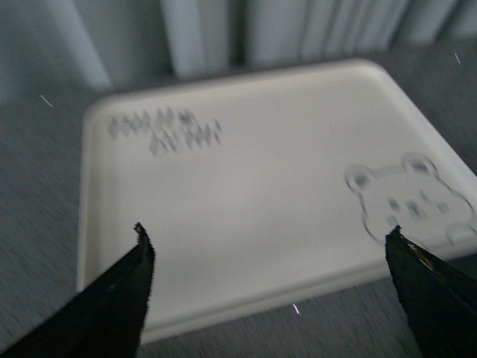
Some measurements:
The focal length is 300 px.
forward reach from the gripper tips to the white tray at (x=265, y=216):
15.4 cm.
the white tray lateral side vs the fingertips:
Right.
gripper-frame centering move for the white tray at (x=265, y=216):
1.8 cm right, then 10.1 cm down.
